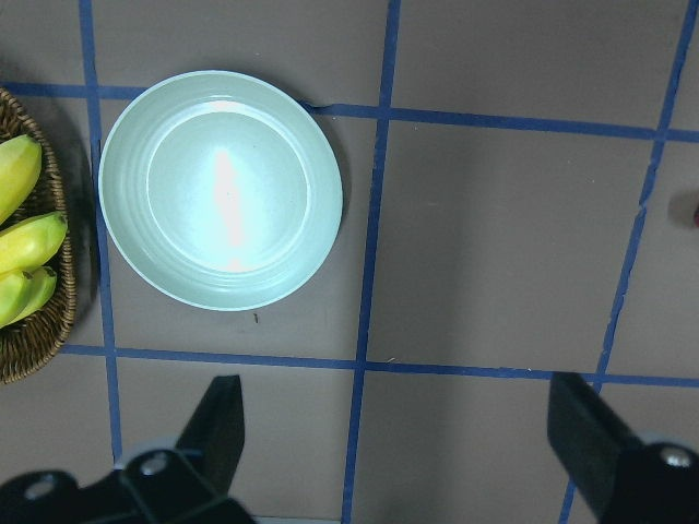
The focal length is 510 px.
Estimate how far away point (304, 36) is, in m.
0.404
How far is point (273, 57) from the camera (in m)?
0.408
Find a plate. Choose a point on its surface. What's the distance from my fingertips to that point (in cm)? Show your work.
Where the fingertips would meet: pixel (395, 384), depth ≈ 15.9 cm
Plate: pixel (222, 186), depth ≈ 43.2 cm
Forward = object depth - fingertip depth = 43.2 - 15.9 = 27.3 cm
Right of the fingertips ≈ -12.6 cm
Down from the fingertips ≈ -10.2 cm
Distance = √(forward² + right² + down²) = √(27.3² + (-12.6)² + (-10.2)²) = 31.8 cm
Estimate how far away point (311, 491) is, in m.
0.542
